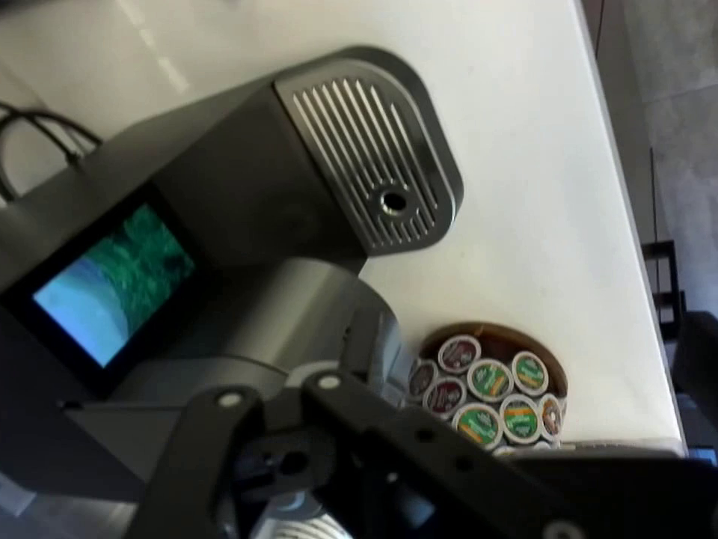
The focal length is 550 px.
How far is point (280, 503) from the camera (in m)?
0.327
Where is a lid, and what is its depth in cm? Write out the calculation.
Location: (488, 375)
Edges: (467, 382), (512, 377)
Size in the image = √((512 − 467)² + (382 − 377)²) = 45 px
Physical size ≈ 4.9 cm
Depth = focal length × physical size ÷ size in the image = 550 × 4.9 ÷ 45 = 59.9 cm
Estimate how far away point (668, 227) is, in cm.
136.3
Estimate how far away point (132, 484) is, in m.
0.395
